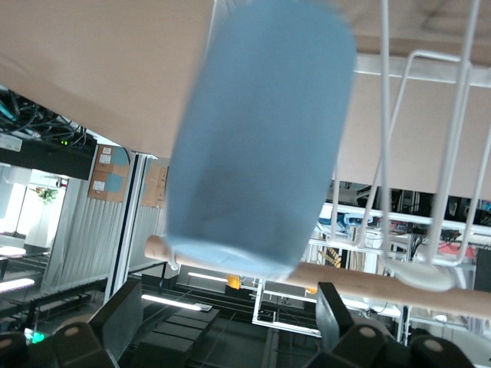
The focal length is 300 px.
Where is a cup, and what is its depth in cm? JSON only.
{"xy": [261, 146], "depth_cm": 12.1}
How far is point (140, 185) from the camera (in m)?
0.92
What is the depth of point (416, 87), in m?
0.28
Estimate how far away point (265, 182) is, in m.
0.12
